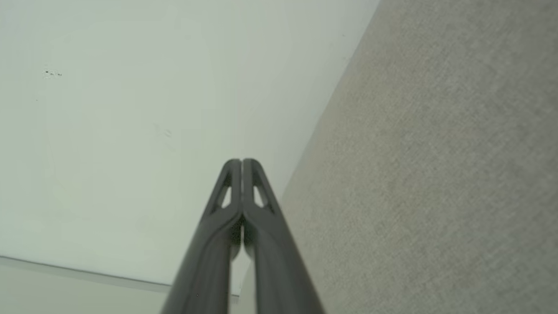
Is the point at (499,27) more than 10 centimeters from where the picture was taken?
[A] Yes
[B] No
-> [A]
From where this photo was taken, how far away is the point at (467,132)?
[A] 19.4 centimeters
[B] 40.4 centimeters
-> [A]
Q: distance between the point at (470,13) and the point at (486,215)?
[A] 4.2 centimeters
[B] 7.5 centimeters
[C] 13.2 centimeters
[D] 23.4 centimeters
-> [C]
Is distance camera to the point at (486,215) smaller than 9.3 centimeters?
[A] No
[B] Yes
-> [A]
Depth estimate for the point at (470,13), please.
[A] 21.1 centimeters
[B] 12.8 centimeters
-> [A]
What is the direct line distance between the point at (472,147) and the point at (397,273)?
[A] 5.4 centimeters
[B] 9.8 centimeters
[C] 3.0 centimeters
[D] 1.7 centimeters
-> [B]
